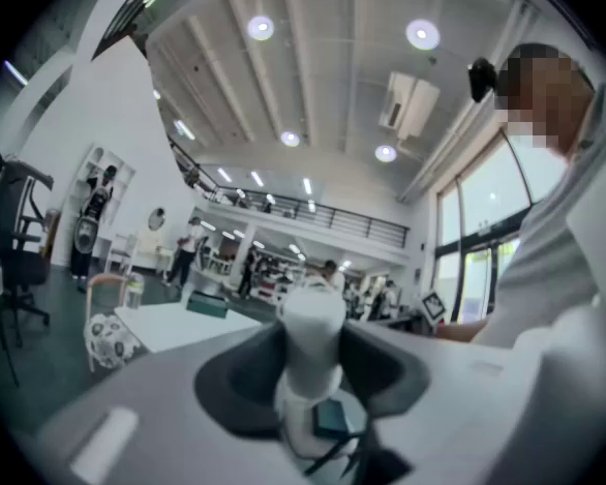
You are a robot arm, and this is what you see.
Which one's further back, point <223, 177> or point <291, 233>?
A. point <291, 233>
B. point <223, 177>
B
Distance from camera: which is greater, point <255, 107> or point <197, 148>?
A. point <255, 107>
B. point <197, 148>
B
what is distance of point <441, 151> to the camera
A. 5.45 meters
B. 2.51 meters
B
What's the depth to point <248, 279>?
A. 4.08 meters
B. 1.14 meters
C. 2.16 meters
A
